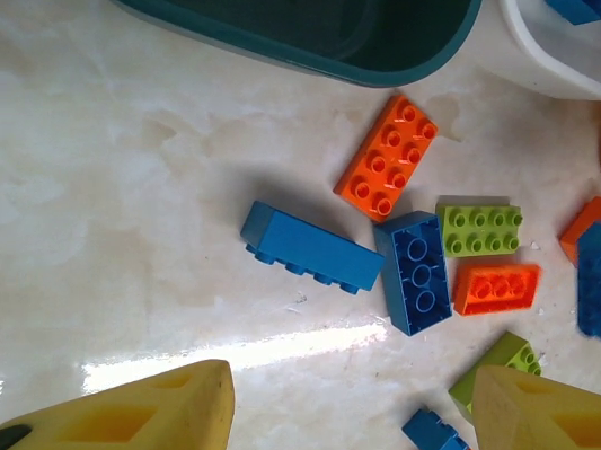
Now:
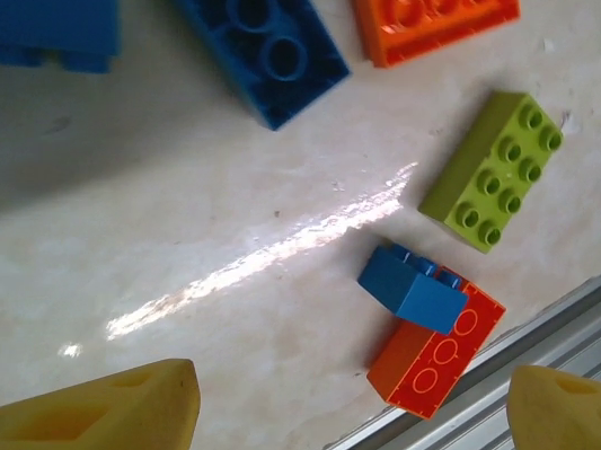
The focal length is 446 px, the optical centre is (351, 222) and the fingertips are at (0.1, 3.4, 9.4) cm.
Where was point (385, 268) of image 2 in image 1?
[422, 424]
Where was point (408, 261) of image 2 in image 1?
[440, 424]
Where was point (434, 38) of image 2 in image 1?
[489, 307]
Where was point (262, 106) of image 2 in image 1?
[408, 322]
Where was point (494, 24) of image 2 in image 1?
[518, 306]
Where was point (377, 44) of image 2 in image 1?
[463, 302]
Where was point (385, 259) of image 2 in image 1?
[423, 419]
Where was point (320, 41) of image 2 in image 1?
[443, 297]
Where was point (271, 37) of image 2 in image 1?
[423, 290]
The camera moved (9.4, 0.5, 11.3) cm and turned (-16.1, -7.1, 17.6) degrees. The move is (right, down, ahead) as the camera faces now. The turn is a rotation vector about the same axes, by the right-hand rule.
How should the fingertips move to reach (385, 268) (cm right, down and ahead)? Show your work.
Match in image 1: (422, 424)
Lens distortion: small
With the camera's turn undone = (422, 424) rotated by (16.1, 7.1, -17.6) degrees = (510, 256)
Shift in x = 510 − 385 = 125 px
Pixels from centre = 510 − 351 = 159 px
Depth = (focal length × move right − pixels from centre × move ahead) ÷ shift = (446 × 9.4 − 159 × 11.3) ÷ 125 = (4192.4 − 1796.7) ÷ 125 = 2395.7 ÷ 125 = 19.2 cm
Right of the camera = (x − centre x) × depth ÷ focal length = (385 − 351) × 19.2 ÷ 446 = 1.5 cm
Down from the camera = (y − centre y) × depth ÷ focal length = (268 − 222) × 19.2 ÷ 446 = 2.0 cm
From the fingertips = (right, down, depth) − fingertips = (1.5, 2.0, 19.2) − (0.1, 3.4, 9.4) = (1.4, -1.4, 9.8) cm
Between the fingers? no
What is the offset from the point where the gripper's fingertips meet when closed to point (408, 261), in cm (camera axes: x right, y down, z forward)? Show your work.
Match in image 1: (440, 424)
Lens distortion: small
With the camera's turn undone = (440, 424) rotated by (16.1, 7.1, -17.6) degrees = (527, 251)
Shift in x = 527 − 408 = 119 px
Pixels from centre = 527 − 351 = 176 px
Depth = (focal length × move right − pixels from centre × move ahead) ÷ shift = (446 × 9.4 − 176 × 11.3) ÷ 119 = (4192.4 − 1988.8) ÷ 119 = 2203.6 ÷ 119 = 18.5 cm
Right of the camera = (x − centre x) × depth ÷ focal length = (408 − 351) × 18.5 ÷ 446 = 2.4 cm
Down from the camera = (y − centre y) × depth ÷ focal length = (261 − 222) × 18.5 ÷ 446 = 1.6 cm
From the fingertips = (right, down, depth) − fingertips = (2.4, 1.6, 18.5) − (0.1, 3.4, 9.4) = (2.3, -1.8, 9.1) cm
Between the fingers? no
